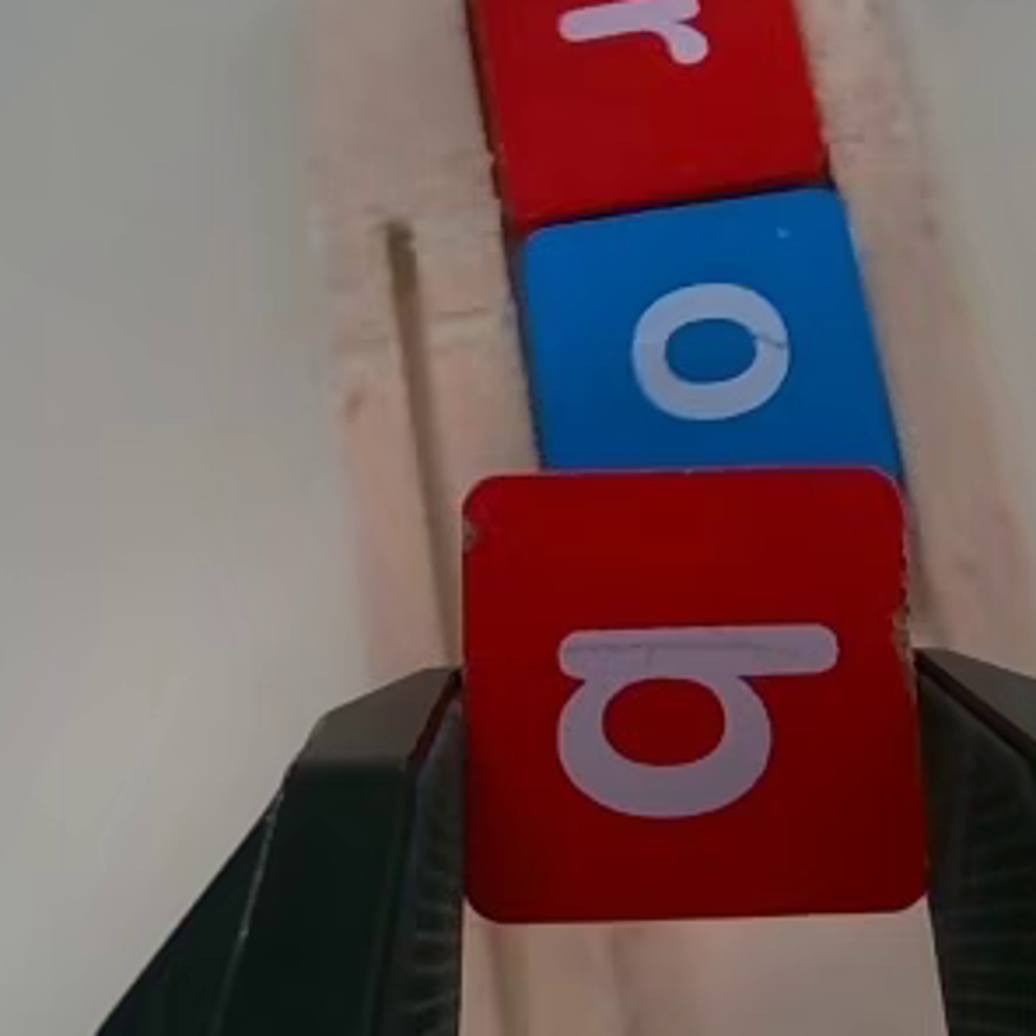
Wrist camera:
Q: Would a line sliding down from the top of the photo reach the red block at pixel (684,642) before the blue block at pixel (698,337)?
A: no
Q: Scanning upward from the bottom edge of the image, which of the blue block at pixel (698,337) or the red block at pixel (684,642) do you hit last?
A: the blue block
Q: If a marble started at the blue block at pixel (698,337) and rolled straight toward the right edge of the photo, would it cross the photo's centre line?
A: no
